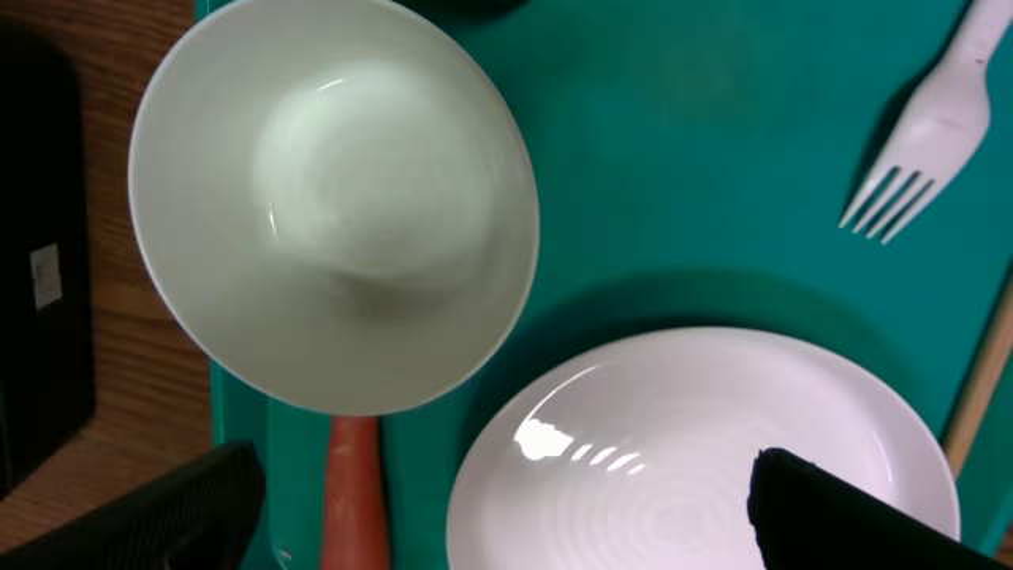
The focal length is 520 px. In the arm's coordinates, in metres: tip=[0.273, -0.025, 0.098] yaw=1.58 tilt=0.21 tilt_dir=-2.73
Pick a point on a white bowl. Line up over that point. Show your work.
White bowl: pixel (336, 200)
Where the gripper would land: (528, 307)
Offset right in the picture ≈ -0.070 m
Offset up in the picture ≈ 0.040 m
Picture right, in the arm's axes = (cos(yaw), sin(yaw)) = (cos(1.58), sin(1.58)) = (-0.009, 1.000)
Picture up, in the arm's axes = (-sin(yaw), cos(yaw)) = (-1.000, -0.009)
Move = offset right · picture right + offset up · picture up = -0.070 · (-0.009, 1.000) + 0.040 · (-1.000, -0.009) = (-0.039, -0.070) m
Target = tip + move = (0.273, -0.025) + (-0.039, -0.070) = (0.234, -0.095) m
Length of the move = √((-0.039)² + (-0.070)²) = 0.080 m
Lined up before moving (within 0.02 m)? 0.080 ≥ 0.02, so no
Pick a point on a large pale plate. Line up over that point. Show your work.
Large pale plate: pixel (603, 483)
Where the gripper would land: (528, 307)
Offset right in the picture ≈ 0.032 m
Offset up in the picture ≈ -0.073 m
Picture right, in the arm's axes = (cos(yaw), sin(yaw)) = (cos(1.58), sin(1.58)) = (-0.009, 1.000)
Picture up, in the arm's axes = (-sin(yaw), cos(yaw)) = (-1.000, -0.009)
Move = offset right · picture right + offset up · picture up = 0.032 · (-0.009, 1.000) + (-0.073) · (-1.000, -0.009) = (0.073, 0.033) m
Target = tip + move = (0.273, -0.025) + (0.073, 0.033) = (0.346, 0.008) m
Length of the move = √(0.073² + 0.033²) = 0.080 m
Lined up before moving (within 0.02 m)? 0.080 ≥ 0.02, so no
